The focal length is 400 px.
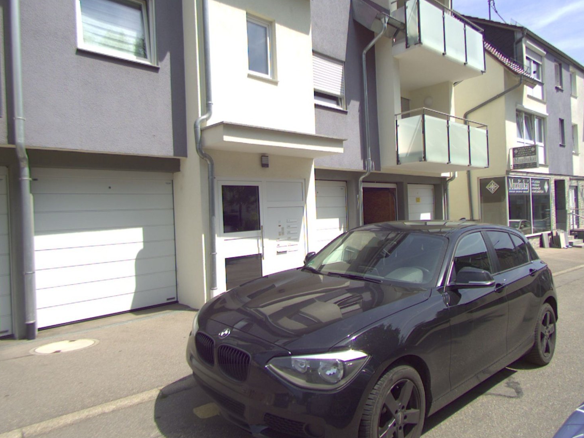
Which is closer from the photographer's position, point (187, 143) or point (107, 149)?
point (107, 149)

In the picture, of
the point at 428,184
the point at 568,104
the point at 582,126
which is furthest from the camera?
the point at 582,126

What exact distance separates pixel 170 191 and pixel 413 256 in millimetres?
4232

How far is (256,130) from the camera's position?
635 cm

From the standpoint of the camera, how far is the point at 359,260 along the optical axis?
4.66 metres

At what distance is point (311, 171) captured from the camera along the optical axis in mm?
8306

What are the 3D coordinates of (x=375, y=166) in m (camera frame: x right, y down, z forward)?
(2.17, -1.32, 10.54)

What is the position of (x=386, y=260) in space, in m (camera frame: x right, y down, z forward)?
(1.02, 0.43, 4.38)

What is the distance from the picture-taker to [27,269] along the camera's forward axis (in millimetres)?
4981

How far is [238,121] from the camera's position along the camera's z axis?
6887 mm

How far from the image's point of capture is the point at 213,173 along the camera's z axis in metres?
6.42

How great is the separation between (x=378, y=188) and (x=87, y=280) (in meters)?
8.63

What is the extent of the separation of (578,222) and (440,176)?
1152cm

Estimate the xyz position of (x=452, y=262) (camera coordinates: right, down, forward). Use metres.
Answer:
(1.89, 0.49, 4.83)

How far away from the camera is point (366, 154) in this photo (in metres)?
10.3

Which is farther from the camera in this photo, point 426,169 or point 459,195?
point 459,195

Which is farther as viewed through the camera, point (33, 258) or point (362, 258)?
point (33, 258)

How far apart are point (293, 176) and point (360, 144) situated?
2.93m

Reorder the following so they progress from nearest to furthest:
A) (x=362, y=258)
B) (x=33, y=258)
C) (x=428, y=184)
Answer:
(x=362, y=258) → (x=33, y=258) → (x=428, y=184)

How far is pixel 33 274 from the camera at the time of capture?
17.9 ft

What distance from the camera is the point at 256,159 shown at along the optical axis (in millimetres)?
7245

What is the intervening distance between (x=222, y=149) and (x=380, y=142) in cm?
537

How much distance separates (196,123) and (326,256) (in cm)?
331
